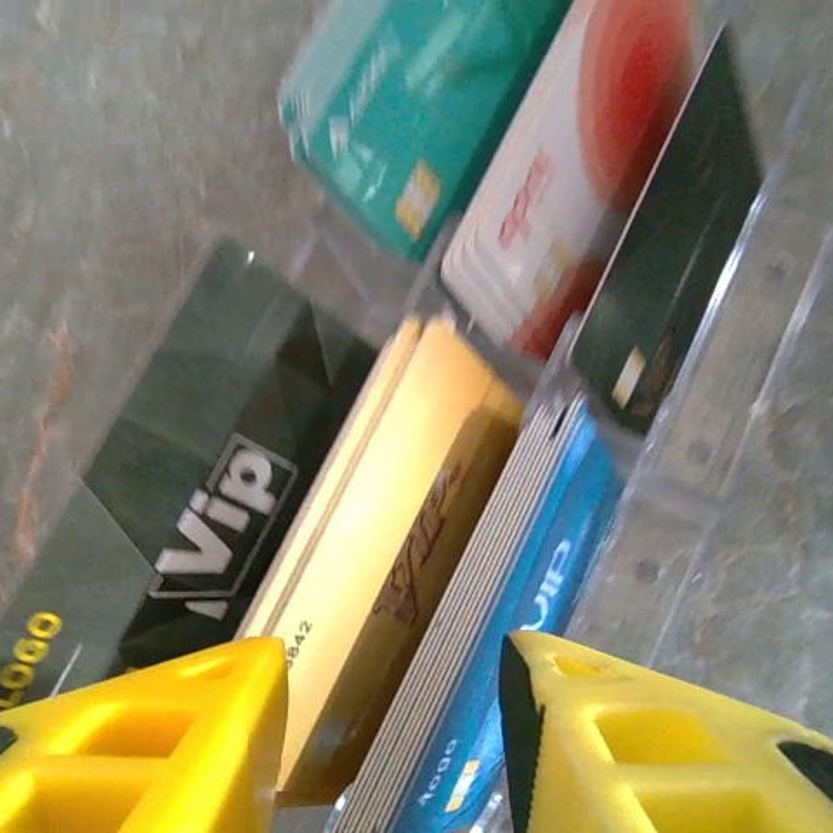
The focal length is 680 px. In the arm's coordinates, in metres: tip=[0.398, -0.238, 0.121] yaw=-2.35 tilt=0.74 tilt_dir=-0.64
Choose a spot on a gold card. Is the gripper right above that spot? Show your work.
Gold card: pixel (400, 486)
Spot straight below the gripper: (405, 658)
Offset right in the image: about 0.001 m
Offset up in the image: about 0.029 m
Image right, in the arm's axes = (cos(yaw), sin(yaw)) = (cos(-2.35), sin(-2.35)) = (-0.703, -0.711)
Image up, in the arm's axes = (-sin(yaw), cos(yaw)) = (0.711, -0.703)
Move = offset right * image right + offset up * image up = 0.001 * (-0.703, -0.711) + 0.029 * (0.711, -0.703) = (0.020, -0.021) m
New position = tip + move = (0.398, -0.238) + (0.020, -0.021) = (0.418, -0.259) m
Distance to move = sqrt(0.020^2 + (-0.021)^2) = 0.029 m
Lined up (within 0.02 m)? 0.029 >= 0.02, so no
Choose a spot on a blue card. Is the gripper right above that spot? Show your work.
Blue card: pixel (538, 608)
Spot straight below the gripper: (405, 658)
Offset right in the image: about 0.026 m
Offset up in the image: about 0.008 m
Image right, in the arm's axes = (cos(yaw), sin(yaw)) = (cos(-2.35), sin(-2.35)) = (-0.703, -0.711)
Image up, in the arm's axes = (-sin(yaw), cos(yaw)) = (0.711, -0.703)
Move = offset right * image right + offset up * image up = 0.026 * (-0.703, -0.711) + 0.008 * (0.711, -0.703) = (-0.013, -0.024) m
New position = tip + move = (0.398, -0.238) + (-0.013, -0.024) = (0.385, -0.262) m
Distance to move = sqrt((-0.013)^2 + (-0.024)^2) = 0.027 m
Lined up (within 0.02 m)? 0.027 >= 0.02, so no
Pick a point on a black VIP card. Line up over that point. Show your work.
Black VIP card: pixel (174, 521)
Spot straight below the gripper: (405, 658)
Offset right in the image: about -0.035 m
Offset up in the image: about 0.021 m
Image right, in the arm's axes = (cos(yaw), sin(yaw)) = (cos(-2.35), sin(-2.35)) = (-0.703, -0.711)
Image up, in the arm's axes = (-sin(yaw), cos(yaw)) = (0.711, -0.703)
Move = offset right * image right + offset up * image up = -0.035 * (-0.703, -0.711) + 0.021 * (0.711, -0.703) = (0.040, 0.010) m
New position = tip + move = (0.398, -0.238) + (0.040, 0.010) = (0.438, -0.228) m
Distance to move = sqrt(0.040^2 + 0.010^2) = 0.041 m
Lined up before the move (within 0.02 m)? 0.041 >= 0.02, so no
